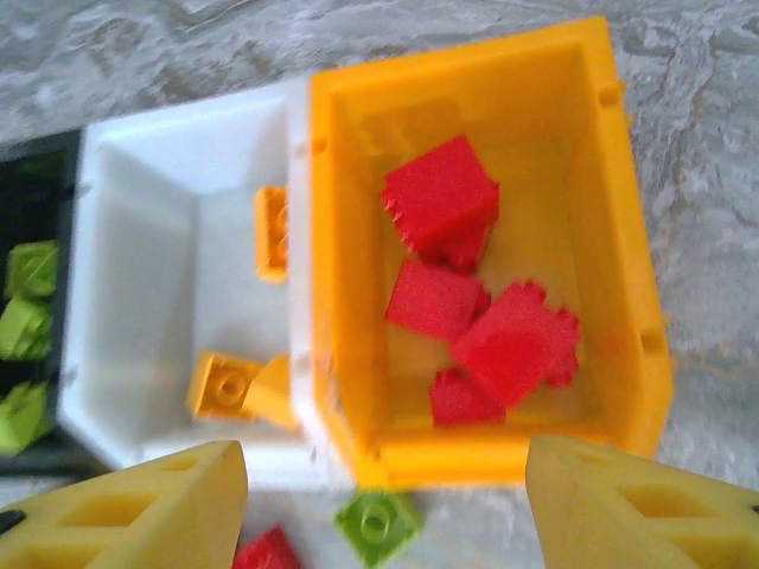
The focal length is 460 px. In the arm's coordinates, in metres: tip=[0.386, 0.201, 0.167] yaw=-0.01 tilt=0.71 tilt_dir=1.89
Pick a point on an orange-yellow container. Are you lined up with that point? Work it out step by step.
Orange-yellow container: pixel (534, 97)
Spot straight below the gripper: (457, 422)
Error right in the picture ≈ 0.044 m
Error up in the picture ≈ 0.138 m
Picture right, in the arm's axes = (cos(yaw), sin(yaw)) = (cos(-0.01), sin(-0.01)) = (1.000, -0.010)
Picture up, in the arm's axes = (-sin(yaw), cos(yaw)) = (0.010, 1.000)
Move = error right × picture right + error up × picture up = 0.044 × (1.000, -0.010) + 0.138 × (0.010, 1.000) = (0.045, 0.138) m
New position = tip + move = (0.386, 0.201) + (0.045, 0.138) = (0.431, 0.339) m
Distance to move = √(0.045² + 0.138²) = 0.145 m
Lined up (within 0.02 m)? 0.145 ≥ 0.02, so no
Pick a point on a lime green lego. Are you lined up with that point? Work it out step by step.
Lime green lego: pixel (32, 261)
Spot straight below the gripper: (457, 422)
Error right in the picture ≈ -0.263 m
Error up in the picture ≈ 0.097 m
Picture right, in the arm's axes = (cos(yaw), sin(yaw)) = (cos(-0.01), sin(-0.01)) = (1.000, -0.010)
Picture up, in the arm's axes = (-sin(yaw), cos(yaw)) = (0.010, 1.000)
Move = error right × picture right + error up × picture up = -0.263 × (1.000, -0.010) + 0.097 × (0.010, 1.000) = (-0.262, 0.100) m
New position = tip + move = (0.386, 0.201) + (-0.262, 0.100) = (0.124, 0.301) m
Distance to move = √((-0.262)² + 0.100²) = 0.280 m
Lined up (within 0.02 m)? 0.280 ≥ 0.02, so no
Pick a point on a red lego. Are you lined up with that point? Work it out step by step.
Red lego: pixel (435, 302)
Spot straight below the gripper: (457, 422)
Error right in the picture ≈ -0.007 m
Error up in the picture ≈ 0.053 m
Picture right, in the arm's axes = (cos(yaw), sin(yaw)) = (cos(-0.01), sin(-0.01)) = (1.000, -0.010)
Picture up, in the arm's axes = (-sin(yaw), cos(yaw)) = (0.010, 1.000)
Move = error right × picture right + error up × picture up = -0.007 × (1.000, -0.010) + 0.053 × (0.010, 1.000) = (-0.006, 0.053) m
New position = tip + move = (0.386, 0.201) + (-0.006, 0.053) = (0.380, 0.254) m
Distance to move = √((-0.006)² + 0.053²) = 0.053 m
Lined up (within 0.02 m)? 0.053 ≥ 0.02, so no
